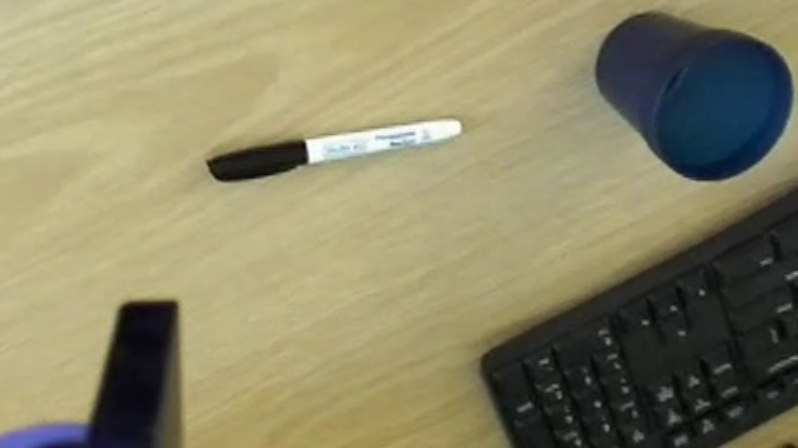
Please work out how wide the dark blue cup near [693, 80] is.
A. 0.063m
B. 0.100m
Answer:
B. 0.100m
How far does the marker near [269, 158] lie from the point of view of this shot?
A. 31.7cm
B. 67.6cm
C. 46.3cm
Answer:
B. 67.6cm
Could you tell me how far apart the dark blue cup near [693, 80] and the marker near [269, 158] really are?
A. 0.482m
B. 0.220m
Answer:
B. 0.220m
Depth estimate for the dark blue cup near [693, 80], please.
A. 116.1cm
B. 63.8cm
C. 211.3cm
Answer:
B. 63.8cm
